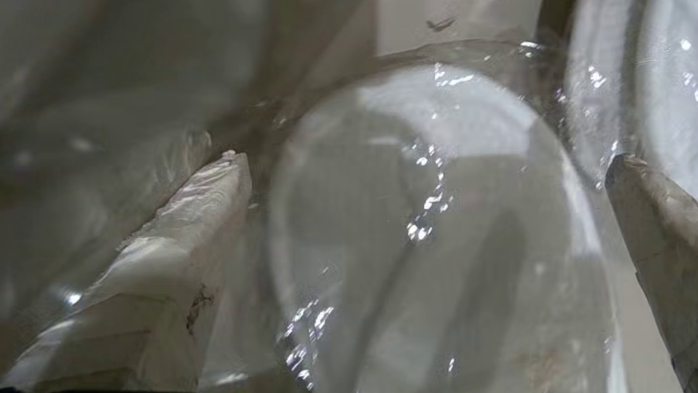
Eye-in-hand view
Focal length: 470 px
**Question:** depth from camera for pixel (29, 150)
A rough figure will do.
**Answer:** Depth: 12 inches.

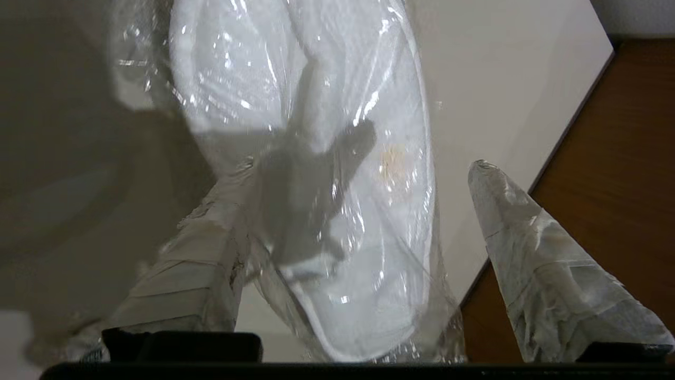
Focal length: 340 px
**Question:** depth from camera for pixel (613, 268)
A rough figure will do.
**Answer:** Depth: 11 inches.

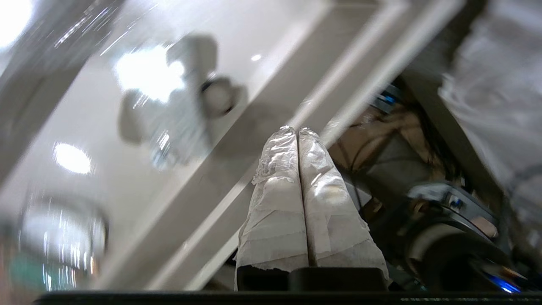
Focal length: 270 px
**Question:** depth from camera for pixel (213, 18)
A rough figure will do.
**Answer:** Depth: 15 inches.

